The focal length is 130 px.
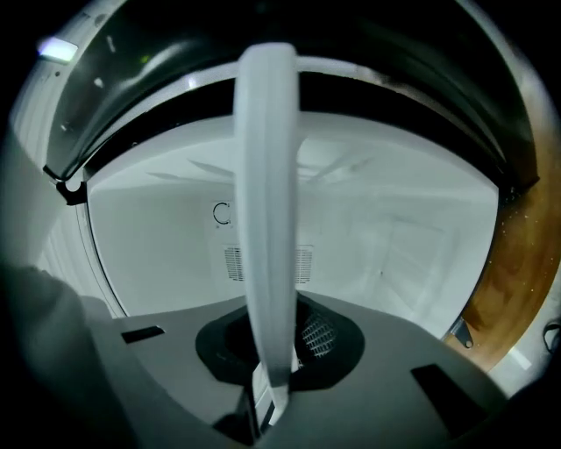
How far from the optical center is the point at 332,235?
0.26 meters

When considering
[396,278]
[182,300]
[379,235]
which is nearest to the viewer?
[396,278]

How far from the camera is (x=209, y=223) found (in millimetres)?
264

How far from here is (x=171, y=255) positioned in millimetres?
290

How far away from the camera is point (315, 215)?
0.25 meters

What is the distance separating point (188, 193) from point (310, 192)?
0.26 meters

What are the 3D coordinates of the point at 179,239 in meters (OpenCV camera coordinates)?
(-0.254, 0.038, 0.279)

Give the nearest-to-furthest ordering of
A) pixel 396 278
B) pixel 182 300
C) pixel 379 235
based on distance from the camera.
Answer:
pixel 396 278
pixel 379 235
pixel 182 300

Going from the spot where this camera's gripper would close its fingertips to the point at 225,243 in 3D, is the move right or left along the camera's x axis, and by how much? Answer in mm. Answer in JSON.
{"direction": "left", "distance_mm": 115}

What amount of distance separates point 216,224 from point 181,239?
115mm

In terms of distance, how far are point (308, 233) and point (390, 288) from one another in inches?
8.41

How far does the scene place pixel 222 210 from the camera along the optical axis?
0.26 metres

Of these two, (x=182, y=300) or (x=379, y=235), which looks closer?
(x=379, y=235)

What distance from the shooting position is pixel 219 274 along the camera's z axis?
11.51 inches

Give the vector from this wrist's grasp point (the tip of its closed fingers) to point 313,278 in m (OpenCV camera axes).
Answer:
(0.078, 0.069, 0.177)

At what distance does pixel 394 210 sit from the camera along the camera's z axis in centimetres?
22.3

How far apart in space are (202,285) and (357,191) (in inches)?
16.90

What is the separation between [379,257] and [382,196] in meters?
0.13

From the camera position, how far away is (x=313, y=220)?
25.5 cm

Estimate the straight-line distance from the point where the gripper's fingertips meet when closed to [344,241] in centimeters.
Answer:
20.9

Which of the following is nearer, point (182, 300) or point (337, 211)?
point (337, 211)

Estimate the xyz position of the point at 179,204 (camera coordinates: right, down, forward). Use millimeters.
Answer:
(-239, -46, 262)

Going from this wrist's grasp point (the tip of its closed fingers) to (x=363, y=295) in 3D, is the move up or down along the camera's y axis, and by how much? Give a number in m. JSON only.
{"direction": "down", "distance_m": 0.131}

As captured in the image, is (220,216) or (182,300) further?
(182,300)

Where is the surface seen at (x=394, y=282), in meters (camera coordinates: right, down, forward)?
(0.227, 0.117, 0.206)

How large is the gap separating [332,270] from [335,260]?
0.080 ft

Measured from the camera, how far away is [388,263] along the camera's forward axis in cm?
23.1
